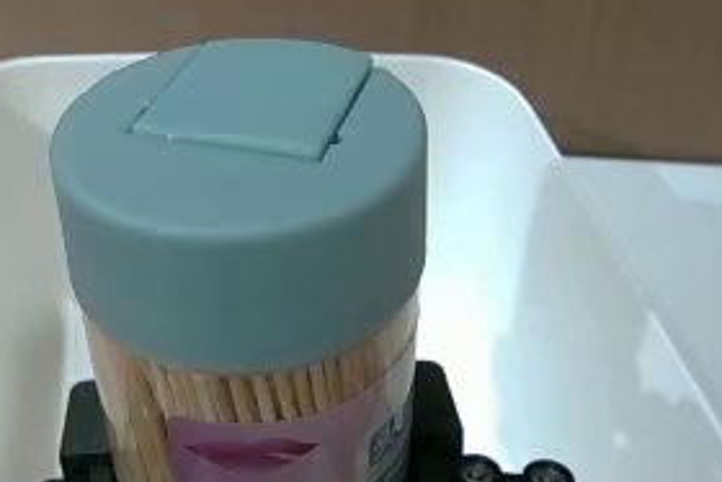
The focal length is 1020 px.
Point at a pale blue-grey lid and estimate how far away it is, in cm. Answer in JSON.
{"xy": [243, 181], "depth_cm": 11.4}
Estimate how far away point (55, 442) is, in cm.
35.7
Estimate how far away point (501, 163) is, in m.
0.352
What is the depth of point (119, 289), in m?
0.115
